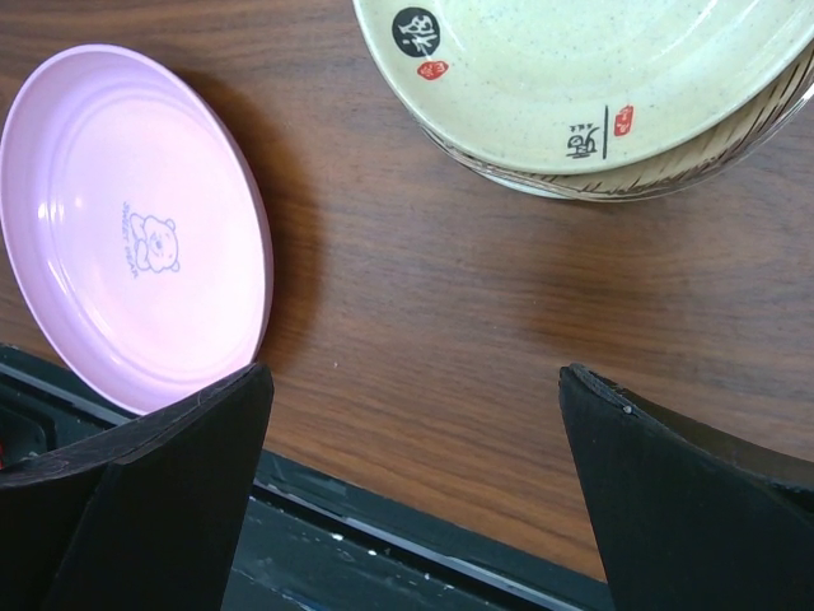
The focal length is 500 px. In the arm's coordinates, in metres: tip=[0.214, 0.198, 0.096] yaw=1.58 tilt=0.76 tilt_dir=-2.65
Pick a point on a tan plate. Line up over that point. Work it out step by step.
Tan plate: pixel (572, 64)
Going straight down, the gripper lands at: (491, 314)
Gap right in the picture ≈ 0.033 m
Gap up in the picture ≈ 0.096 m
Picture right, in the arm's axes = (cos(yaw), sin(yaw)) = (cos(1.58), sin(1.58)) = (-0.009, 1.000)
Picture up, in the arm's axes = (-sin(yaw), cos(yaw)) = (-1.000, -0.009)
Move = gap right * picture right + gap up * picture up = 0.033 * (-0.009, 1.000) + 0.096 * (-1.000, -0.009) = (-0.096, 0.032) m
Goal = tip + move = (0.214, 0.198) + (-0.096, 0.032) = (0.118, 0.230) m
Distance to move = sqrt((-0.096)^2 + 0.032^2) = 0.101 m
Lined up before moving (within 0.02 m)? 0.101 >= 0.02, so no
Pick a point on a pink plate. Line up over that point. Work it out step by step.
Pink plate: pixel (126, 229)
Going straight down, the gripper lands at: (491, 314)
Gap right in the picture ≈ -0.221 m
Gap up in the picture ≈ 0.035 m
Picture right, in the arm's axes = (cos(yaw), sin(yaw)) = (cos(1.58), sin(1.58)) = (-0.009, 1.000)
Picture up, in the arm's axes = (-sin(yaw), cos(yaw)) = (-1.000, -0.009)
Move = gap right * picture right + gap up * picture up = -0.221 * (-0.009, 1.000) + 0.035 * (-1.000, -0.009) = (-0.033, -0.221) m
Goal = tip + move = (0.214, 0.198) + (-0.033, -0.221) = (0.181, -0.023) m
Distance to move = sqrt((-0.033)^2 + (-0.221)^2) = 0.223 m
Lined up before moving (within 0.02 m)? 0.223 >= 0.02, so no
